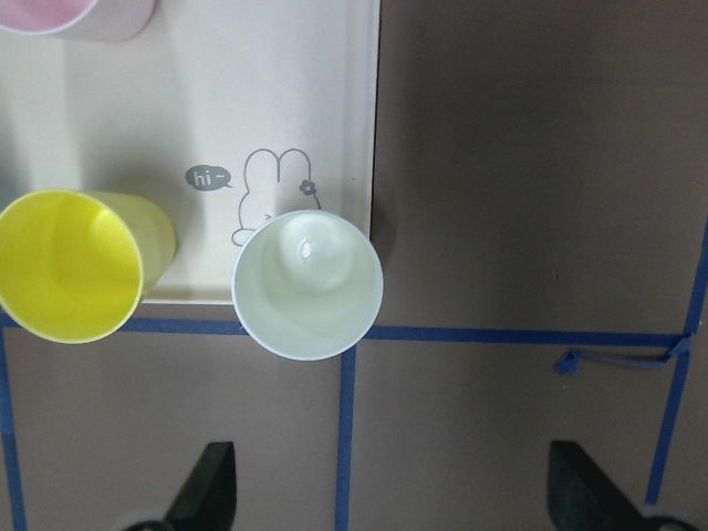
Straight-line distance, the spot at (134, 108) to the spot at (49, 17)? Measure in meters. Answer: 0.062
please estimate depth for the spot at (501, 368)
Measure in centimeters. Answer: 36.2
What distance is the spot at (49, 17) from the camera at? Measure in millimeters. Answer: 266
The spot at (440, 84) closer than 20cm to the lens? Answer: Nope.
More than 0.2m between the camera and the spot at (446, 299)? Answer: Yep.
